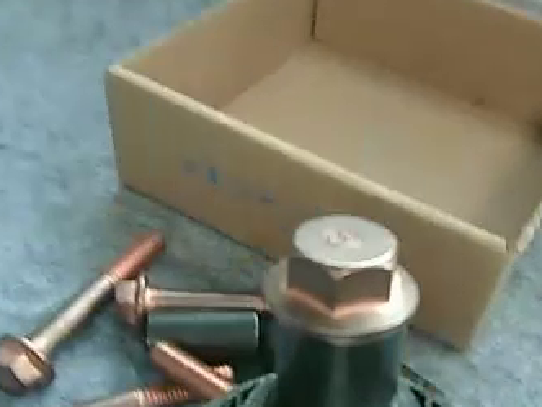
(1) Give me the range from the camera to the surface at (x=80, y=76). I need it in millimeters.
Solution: Maybe 351 millimeters.
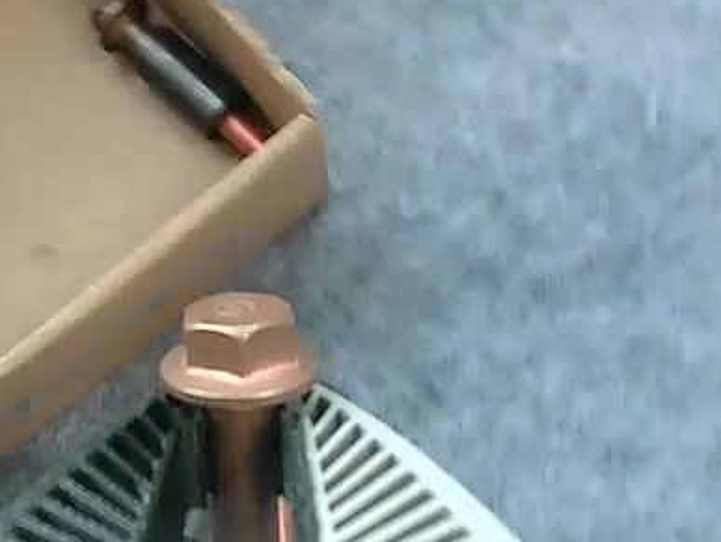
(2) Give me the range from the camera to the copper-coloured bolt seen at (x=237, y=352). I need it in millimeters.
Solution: Maybe 116 millimeters.
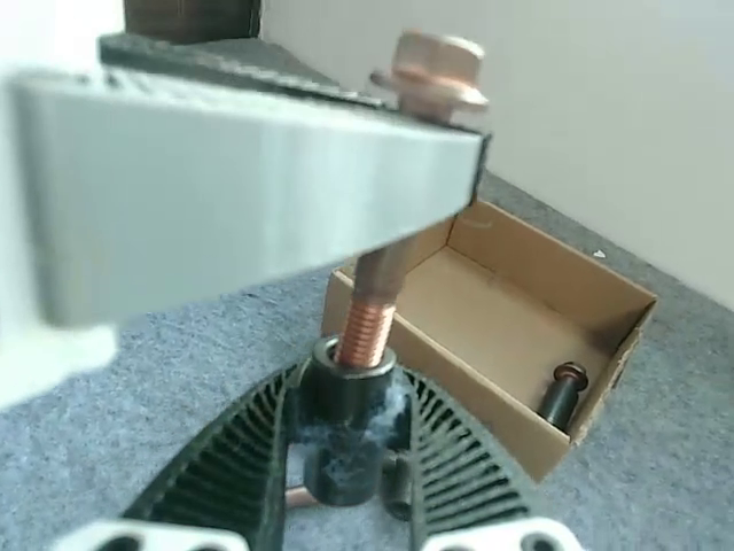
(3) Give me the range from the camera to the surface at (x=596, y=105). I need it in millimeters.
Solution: Maybe 431 millimeters.
